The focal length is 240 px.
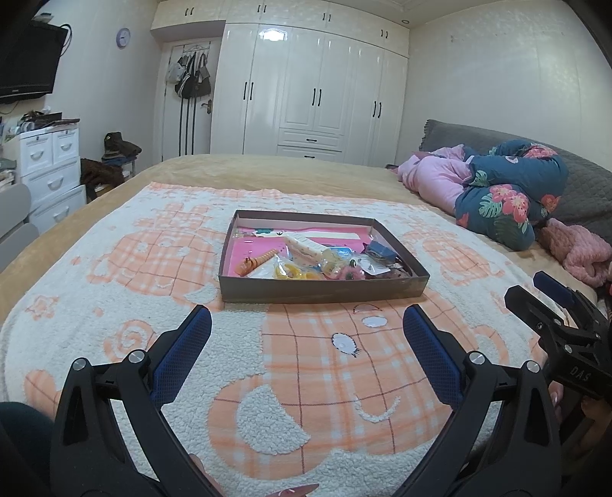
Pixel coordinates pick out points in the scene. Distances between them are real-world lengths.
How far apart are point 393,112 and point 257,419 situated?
3339 mm

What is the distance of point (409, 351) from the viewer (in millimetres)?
229

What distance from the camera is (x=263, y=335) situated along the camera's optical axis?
0.772ft

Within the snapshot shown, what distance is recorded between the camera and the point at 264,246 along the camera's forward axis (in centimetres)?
41.6

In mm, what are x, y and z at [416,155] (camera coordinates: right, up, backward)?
(640, 509, -1192)

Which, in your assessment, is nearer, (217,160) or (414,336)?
(414,336)

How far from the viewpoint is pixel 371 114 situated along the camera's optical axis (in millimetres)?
2615

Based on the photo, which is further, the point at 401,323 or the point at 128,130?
the point at 128,130

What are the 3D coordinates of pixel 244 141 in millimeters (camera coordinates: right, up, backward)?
(-718, 1198, -2511)

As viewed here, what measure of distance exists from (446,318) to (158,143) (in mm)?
3698

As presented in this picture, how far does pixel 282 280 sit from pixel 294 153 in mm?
2671

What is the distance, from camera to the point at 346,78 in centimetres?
235.1

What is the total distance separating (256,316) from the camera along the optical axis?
263mm

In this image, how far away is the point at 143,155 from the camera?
2449mm

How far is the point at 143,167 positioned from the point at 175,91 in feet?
3.776

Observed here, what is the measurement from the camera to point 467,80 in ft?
4.858

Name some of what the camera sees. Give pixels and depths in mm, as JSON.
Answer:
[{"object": "shallow brown tray", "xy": [321, 294], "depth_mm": 295}]

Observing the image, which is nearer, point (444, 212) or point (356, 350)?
point (356, 350)
